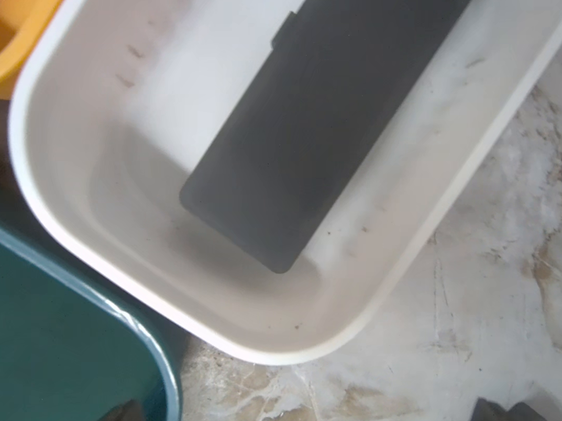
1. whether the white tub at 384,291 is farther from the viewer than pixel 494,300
no
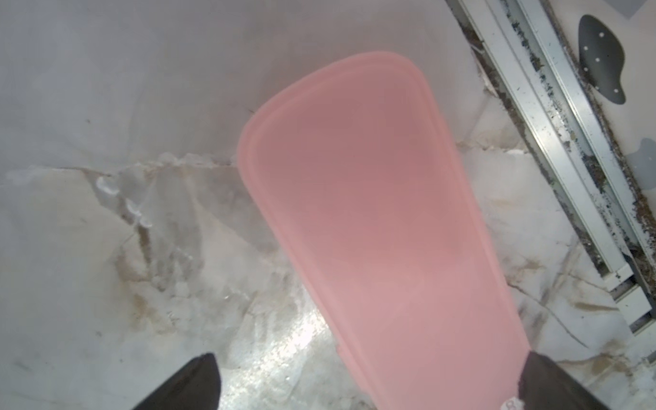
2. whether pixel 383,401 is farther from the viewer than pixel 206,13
yes
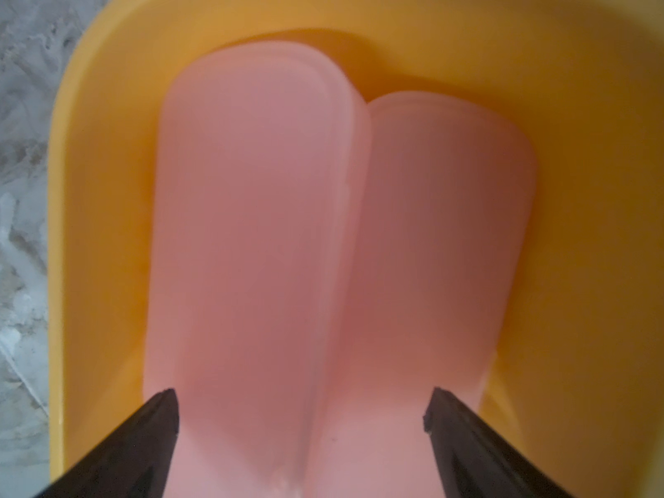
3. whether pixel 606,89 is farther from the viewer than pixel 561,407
no
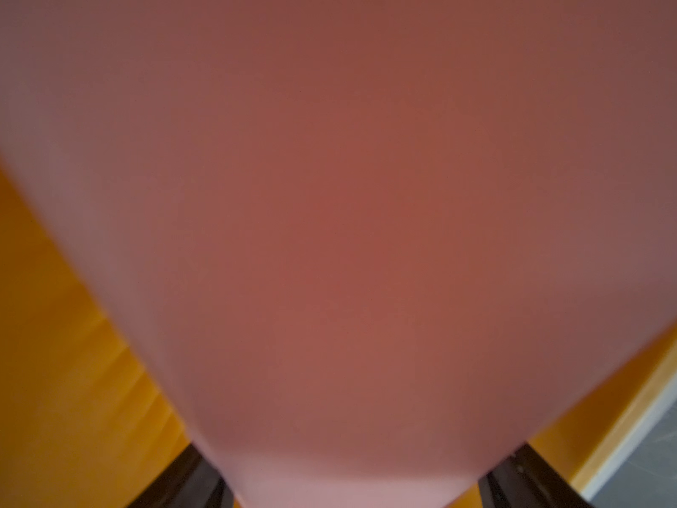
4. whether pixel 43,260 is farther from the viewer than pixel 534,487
yes
